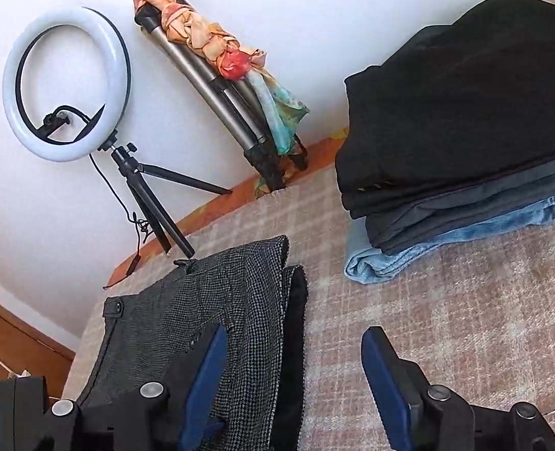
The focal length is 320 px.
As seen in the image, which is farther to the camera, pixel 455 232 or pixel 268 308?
pixel 268 308

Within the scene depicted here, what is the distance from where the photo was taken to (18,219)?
0.742 metres

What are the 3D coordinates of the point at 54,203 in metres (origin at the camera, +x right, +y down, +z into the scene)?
(-0.563, -0.066, 0.654)

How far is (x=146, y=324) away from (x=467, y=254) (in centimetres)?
38.1

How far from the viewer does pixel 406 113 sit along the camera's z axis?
0.643ft

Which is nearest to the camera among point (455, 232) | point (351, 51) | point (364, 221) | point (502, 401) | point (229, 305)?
point (502, 401)

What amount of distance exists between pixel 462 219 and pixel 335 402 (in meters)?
0.144

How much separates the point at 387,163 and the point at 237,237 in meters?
0.278

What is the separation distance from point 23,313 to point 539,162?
2170mm

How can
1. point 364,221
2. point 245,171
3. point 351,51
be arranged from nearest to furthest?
point 364,221 → point 351,51 → point 245,171

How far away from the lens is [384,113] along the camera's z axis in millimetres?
214

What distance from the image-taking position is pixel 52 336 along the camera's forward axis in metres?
1.496

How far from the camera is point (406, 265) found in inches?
8.59

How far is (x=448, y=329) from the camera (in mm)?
170

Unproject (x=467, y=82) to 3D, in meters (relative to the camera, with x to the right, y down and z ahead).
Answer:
(0.126, -0.099, 0.168)

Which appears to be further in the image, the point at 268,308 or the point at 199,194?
the point at 199,194

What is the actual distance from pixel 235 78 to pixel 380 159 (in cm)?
23.6

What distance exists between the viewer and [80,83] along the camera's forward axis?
40.5 centimetres

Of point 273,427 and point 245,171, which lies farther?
point 245,171

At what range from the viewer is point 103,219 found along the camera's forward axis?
67.1cm

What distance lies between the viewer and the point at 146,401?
6.6cm

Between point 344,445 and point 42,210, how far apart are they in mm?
880

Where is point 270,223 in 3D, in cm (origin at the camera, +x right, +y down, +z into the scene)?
(-0.8, -0.3, 38.2)
